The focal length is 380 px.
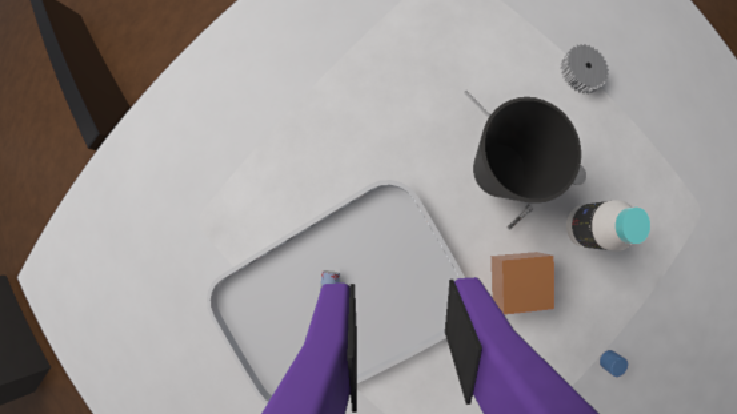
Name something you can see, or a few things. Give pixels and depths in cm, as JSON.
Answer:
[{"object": "coin", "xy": [581, 176], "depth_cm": 36.3}, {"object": "tray", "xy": [364, 253], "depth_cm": 38.4}, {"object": "cylinder", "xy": [613, 364], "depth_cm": 32.1}, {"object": "bolt", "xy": [520, 217], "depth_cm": 36.5}, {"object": "cup", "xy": [528, 152], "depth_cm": 34.9}, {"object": "block", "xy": [523, 282], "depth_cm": 31.9}]

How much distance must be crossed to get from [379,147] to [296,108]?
0.101 metres

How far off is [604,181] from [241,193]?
1.312 feet

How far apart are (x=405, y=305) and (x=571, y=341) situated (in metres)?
0.190

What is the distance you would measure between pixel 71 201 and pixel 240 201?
293mm

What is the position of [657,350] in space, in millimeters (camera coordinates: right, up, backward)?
(347, -172, -342)

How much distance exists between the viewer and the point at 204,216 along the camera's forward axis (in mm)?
409

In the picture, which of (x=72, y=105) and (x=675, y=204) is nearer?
(x=675, y=204)

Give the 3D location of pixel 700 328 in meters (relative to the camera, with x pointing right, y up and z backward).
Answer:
(0.419, -0.152, -0.335)

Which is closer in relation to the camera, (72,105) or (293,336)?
(293,336)

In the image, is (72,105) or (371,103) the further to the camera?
(72,105)

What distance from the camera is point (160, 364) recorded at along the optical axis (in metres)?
0.409

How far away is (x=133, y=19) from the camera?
45.46 inches

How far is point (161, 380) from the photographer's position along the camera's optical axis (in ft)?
1.337

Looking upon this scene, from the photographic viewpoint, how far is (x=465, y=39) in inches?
15.17

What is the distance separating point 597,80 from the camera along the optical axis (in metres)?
0.345

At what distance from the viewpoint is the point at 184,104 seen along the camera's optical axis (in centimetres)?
42.0

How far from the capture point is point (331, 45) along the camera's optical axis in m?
0.402
